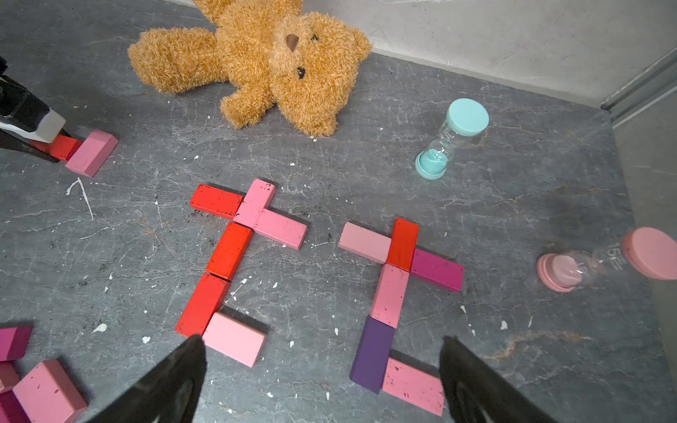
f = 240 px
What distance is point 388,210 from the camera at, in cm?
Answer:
32
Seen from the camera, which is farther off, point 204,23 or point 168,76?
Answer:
point 204,23
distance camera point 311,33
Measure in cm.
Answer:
29
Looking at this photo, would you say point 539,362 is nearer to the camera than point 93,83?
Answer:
yes
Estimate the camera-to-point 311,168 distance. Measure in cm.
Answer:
34
